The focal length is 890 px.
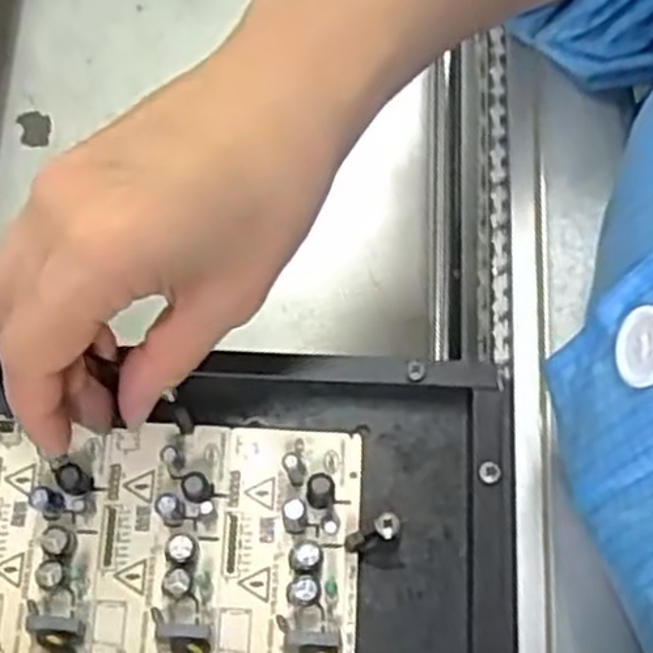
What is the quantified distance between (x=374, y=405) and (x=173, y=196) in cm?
11.5

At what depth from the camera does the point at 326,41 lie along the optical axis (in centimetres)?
26.7

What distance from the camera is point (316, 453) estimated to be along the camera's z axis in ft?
1.023

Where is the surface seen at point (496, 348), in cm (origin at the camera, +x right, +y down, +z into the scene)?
(6.3, 0.9, 34.1)

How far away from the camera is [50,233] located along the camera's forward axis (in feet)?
0.793

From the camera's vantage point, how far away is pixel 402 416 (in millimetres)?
319

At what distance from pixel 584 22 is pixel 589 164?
0.160 ft

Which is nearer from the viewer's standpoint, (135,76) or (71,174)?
(71,174)

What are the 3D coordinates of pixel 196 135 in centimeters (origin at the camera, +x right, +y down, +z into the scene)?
(-3.6, -5.1, 25.1)

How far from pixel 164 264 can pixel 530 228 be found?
0.524 feet

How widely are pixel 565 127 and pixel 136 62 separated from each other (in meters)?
0.259

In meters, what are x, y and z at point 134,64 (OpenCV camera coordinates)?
(-0.108, -0.142, 0.512)

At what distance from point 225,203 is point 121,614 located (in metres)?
0.141

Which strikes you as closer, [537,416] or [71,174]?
[71,174]

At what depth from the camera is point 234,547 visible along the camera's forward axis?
0.976ft

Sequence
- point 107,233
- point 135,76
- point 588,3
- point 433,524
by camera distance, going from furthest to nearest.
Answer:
point 135,76 > point 588,3 > point 433,524 > point 107,233

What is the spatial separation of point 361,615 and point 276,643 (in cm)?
3.0

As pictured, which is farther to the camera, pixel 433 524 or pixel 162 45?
pixel 162 45

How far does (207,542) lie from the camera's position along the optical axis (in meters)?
0.297

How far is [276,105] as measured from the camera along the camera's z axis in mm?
259

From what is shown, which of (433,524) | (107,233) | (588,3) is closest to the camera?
(107,233)

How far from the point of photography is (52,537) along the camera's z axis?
0.935 ft

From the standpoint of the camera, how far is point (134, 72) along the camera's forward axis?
0.511 m
